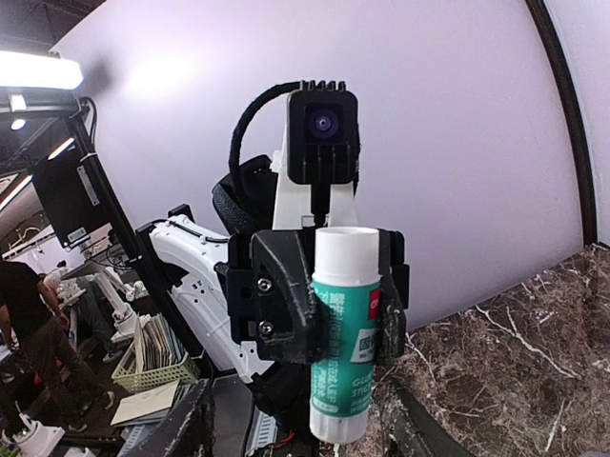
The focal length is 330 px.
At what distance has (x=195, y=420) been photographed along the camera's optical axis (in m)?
0.079

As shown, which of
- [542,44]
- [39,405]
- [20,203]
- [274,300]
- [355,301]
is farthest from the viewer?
[20,203]

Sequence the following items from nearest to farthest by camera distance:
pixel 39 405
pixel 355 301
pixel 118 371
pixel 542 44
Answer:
pixel 355 301
pixel 542 44
pixel 118 371
pixel 39 405

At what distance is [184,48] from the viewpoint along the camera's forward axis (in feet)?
1.772

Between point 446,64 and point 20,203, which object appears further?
point 20,203

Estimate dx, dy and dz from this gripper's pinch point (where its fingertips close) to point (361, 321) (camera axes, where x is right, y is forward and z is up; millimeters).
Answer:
(21, 8, 22)

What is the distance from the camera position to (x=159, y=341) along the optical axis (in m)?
0.808

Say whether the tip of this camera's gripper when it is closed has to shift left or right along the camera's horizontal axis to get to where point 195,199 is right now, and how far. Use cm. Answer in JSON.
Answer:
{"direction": "left", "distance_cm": 20.0}

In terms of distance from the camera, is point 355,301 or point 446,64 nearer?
point 355,301

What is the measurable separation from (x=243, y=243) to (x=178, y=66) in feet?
1.736

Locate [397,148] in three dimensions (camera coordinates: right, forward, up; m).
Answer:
(0.188, 0.574, 0.150)

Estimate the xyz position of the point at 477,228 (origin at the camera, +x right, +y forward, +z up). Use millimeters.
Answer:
(371, 601, 2)

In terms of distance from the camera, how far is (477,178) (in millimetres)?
575

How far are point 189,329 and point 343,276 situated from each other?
71.6 centimetres

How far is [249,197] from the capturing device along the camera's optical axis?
0.786 feet

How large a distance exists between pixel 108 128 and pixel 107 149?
46 mm

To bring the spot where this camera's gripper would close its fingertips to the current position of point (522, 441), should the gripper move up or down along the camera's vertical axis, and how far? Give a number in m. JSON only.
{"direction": "down", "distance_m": 0.229}

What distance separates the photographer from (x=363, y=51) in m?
0.525

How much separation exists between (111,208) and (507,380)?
0.819m

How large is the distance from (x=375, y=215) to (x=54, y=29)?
2784 millimetres

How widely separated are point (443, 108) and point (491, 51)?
0.552ft

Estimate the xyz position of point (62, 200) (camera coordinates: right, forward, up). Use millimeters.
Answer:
(-588, 676, 72)

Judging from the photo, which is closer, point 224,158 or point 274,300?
point 274,300

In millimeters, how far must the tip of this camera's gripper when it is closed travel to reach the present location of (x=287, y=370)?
422

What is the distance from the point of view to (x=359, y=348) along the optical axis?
0.338 ft

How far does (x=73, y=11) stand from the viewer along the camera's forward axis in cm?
182.3

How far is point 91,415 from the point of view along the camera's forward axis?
6.939 ft
